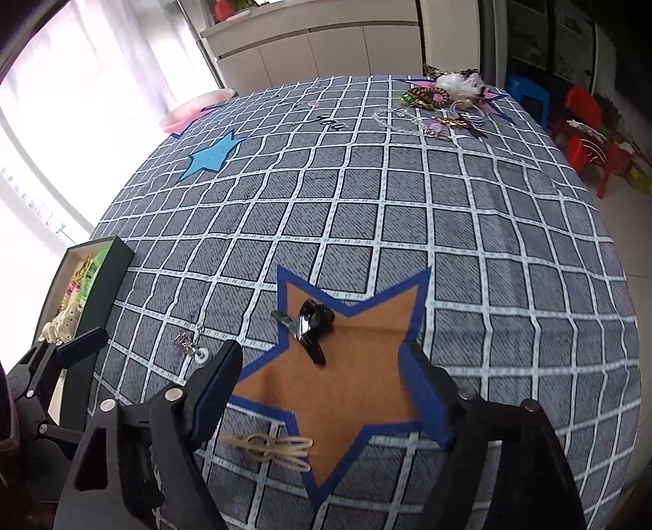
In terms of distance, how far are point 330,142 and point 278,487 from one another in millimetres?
318

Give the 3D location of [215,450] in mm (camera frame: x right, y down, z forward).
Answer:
(-67, 112, 125)

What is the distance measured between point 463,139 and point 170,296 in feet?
1.149

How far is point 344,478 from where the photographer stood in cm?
10.6

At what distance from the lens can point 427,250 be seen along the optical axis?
165 millimetres

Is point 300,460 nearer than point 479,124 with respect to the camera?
Yes

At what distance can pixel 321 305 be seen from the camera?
15.3 centimetres

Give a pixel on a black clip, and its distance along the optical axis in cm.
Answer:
(310, 330), 14.2 cm

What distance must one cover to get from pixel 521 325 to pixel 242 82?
168.7 centimetres

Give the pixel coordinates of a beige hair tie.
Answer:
(273,447)

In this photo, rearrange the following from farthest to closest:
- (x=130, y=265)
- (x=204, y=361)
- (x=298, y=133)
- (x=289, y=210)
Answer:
(x=298, y=133)
(x=130, y=265)
(x=289, y=210)
(x=204, y=361)

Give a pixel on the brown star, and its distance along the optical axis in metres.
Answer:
(359, 379), 0.134 metres

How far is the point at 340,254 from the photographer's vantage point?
179 mm

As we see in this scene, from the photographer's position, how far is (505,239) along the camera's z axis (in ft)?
0.506

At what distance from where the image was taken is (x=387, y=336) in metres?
0.142

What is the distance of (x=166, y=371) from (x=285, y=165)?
0.758ft

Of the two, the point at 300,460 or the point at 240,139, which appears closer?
the point at 300,460

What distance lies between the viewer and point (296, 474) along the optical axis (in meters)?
0.111

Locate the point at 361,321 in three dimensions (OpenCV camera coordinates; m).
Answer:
(0.026, 0.026, 0.151)

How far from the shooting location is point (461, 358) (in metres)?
0.125
